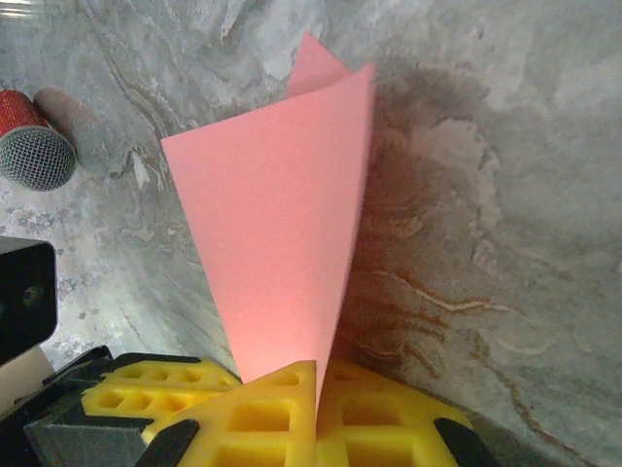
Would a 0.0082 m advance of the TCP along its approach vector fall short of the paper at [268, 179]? Yes.
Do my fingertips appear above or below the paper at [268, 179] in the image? Below.
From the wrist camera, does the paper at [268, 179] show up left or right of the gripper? Left.
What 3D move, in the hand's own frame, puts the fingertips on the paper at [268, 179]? Left by 0.011 m; up by 0.045 m; forward by 0.019 m.
